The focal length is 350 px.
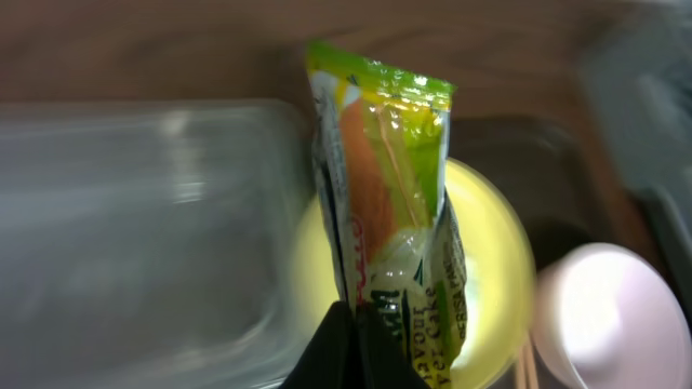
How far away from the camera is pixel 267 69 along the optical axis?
11.73 inches

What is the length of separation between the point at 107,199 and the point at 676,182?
48.3 cm

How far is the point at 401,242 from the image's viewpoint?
0.107 meters

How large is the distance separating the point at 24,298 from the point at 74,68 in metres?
0.163

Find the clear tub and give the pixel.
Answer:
(140, 238)

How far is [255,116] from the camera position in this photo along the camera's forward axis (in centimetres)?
28.2

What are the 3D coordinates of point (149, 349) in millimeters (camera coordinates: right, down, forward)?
(-124, 96, 217)

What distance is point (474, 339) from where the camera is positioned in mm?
271

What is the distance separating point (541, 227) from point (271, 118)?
0.260 metres

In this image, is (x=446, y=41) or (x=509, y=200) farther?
(x=446, y=41)

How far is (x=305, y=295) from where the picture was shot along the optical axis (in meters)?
0.238

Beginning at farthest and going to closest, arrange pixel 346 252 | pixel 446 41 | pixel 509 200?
pixel 446 41, pixel 509 200, pixel 346 252

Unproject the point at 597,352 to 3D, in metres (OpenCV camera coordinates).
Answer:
(0.212, 0.134, 0.296)

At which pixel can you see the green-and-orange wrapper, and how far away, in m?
(386, 185), 0.107 m

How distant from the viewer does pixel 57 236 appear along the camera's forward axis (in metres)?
0.223

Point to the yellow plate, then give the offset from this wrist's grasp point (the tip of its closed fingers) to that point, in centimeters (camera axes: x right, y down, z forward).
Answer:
(492, 249), offset (12.2, 1.2, 20.0)

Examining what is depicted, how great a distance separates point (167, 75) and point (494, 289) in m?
0.314

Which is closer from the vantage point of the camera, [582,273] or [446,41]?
[582,273]

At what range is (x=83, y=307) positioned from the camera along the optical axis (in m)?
0.216

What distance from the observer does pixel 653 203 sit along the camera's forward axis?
349 millimetres
